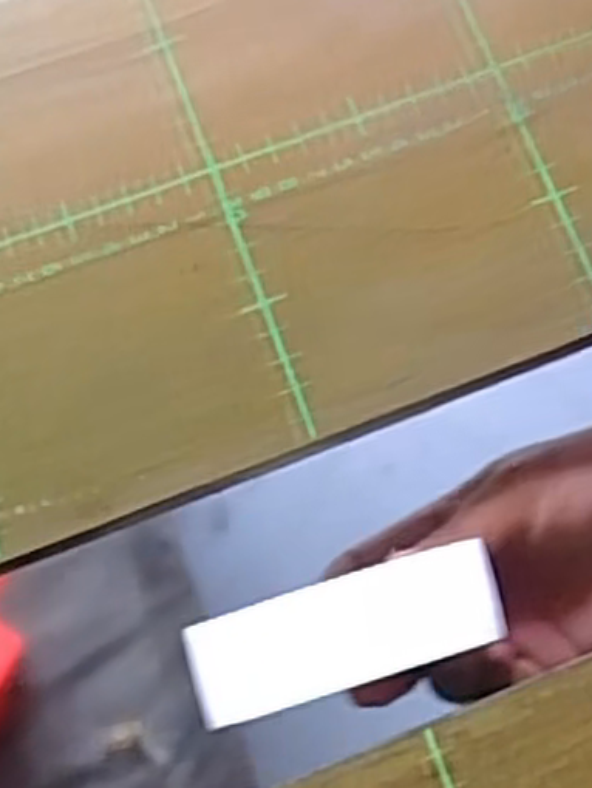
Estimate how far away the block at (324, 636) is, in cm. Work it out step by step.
Opposite edges: (192, 681), (497, 585)
True size ≈ 9.7 cm
Size in the image = √((497 - 192)² + (681 - 585)²) = 320 px
Focal length ≈ 1110 px
Distance from the camera = focal length × true size / size in the image = 1110 × 9.7 / 320 = 33.6 cm
